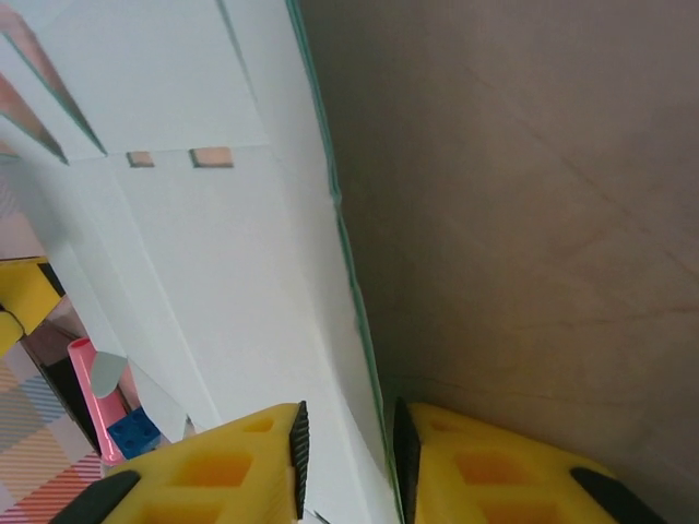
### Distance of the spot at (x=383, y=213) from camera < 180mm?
yes

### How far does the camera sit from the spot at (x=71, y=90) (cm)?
14.8cm

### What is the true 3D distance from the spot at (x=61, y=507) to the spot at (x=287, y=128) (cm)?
93.7cm

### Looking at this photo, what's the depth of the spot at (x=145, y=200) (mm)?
146mm

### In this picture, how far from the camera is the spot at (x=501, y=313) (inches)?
2.7in

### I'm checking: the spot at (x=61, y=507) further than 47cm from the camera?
yes

